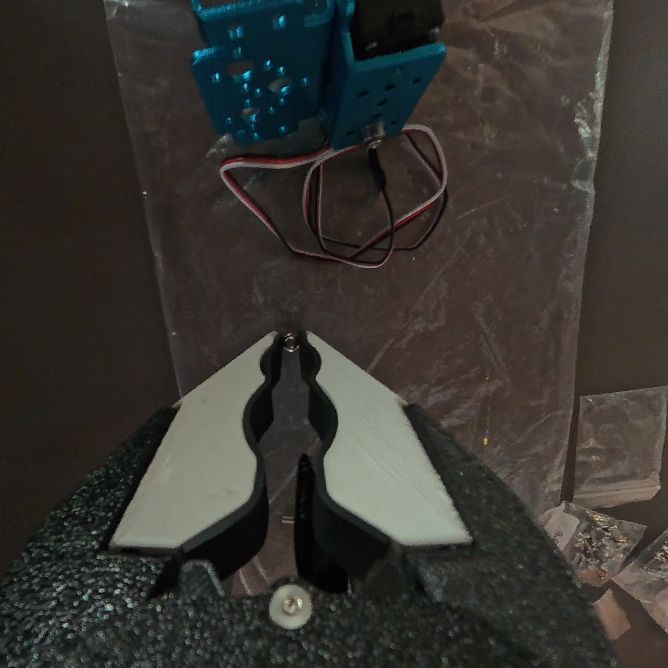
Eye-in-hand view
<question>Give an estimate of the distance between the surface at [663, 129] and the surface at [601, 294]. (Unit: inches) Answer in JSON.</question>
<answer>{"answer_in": 2.5}</answer>
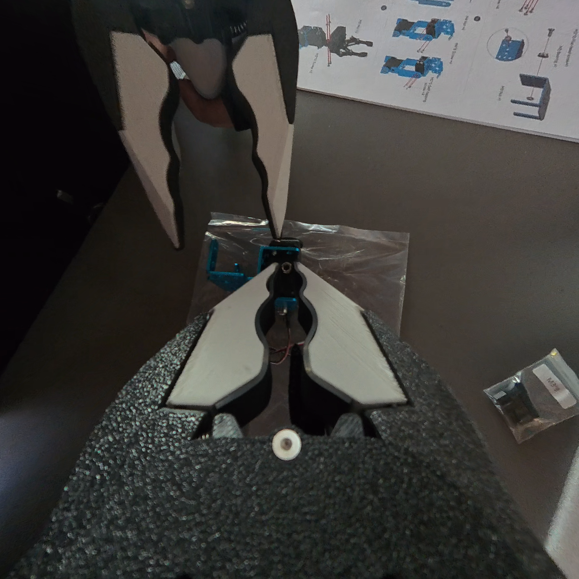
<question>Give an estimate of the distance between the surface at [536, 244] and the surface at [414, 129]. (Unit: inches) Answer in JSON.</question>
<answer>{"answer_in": 5.5}</answer>
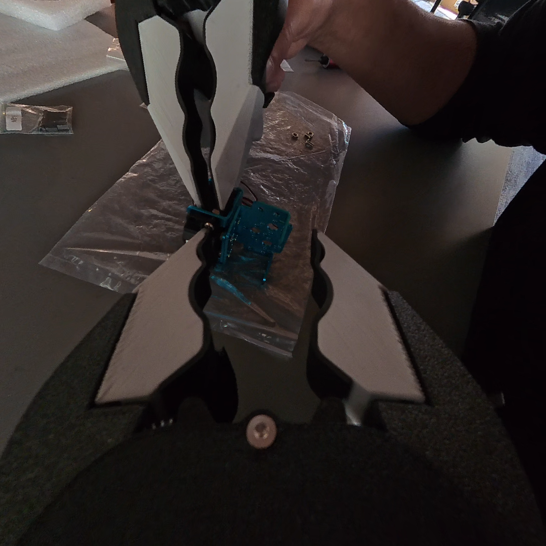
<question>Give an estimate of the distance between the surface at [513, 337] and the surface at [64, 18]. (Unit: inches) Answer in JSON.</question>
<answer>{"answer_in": 20.8}</answer>
